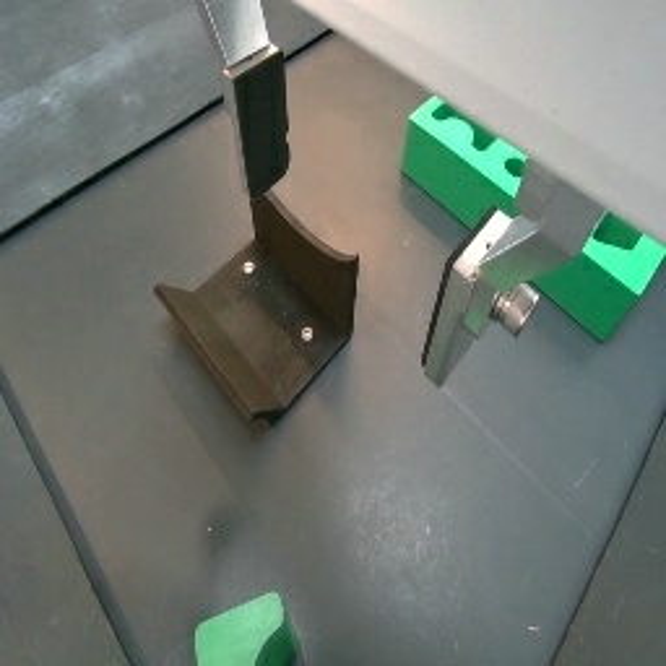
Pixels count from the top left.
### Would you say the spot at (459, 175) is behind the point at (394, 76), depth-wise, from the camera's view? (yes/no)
no

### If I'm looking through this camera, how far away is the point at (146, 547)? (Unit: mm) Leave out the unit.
269

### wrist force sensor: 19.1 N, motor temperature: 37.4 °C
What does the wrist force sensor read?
19.1 N

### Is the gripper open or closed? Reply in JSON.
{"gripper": "open"}

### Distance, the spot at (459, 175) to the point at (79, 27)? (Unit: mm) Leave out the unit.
399

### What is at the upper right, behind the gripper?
A green block with cutouts

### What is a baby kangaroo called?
A joey

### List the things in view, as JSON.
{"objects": ["gripper fingers", "black curved holder with two screws", "green block with cutouts", "small green piece", "dark grey surface"]}

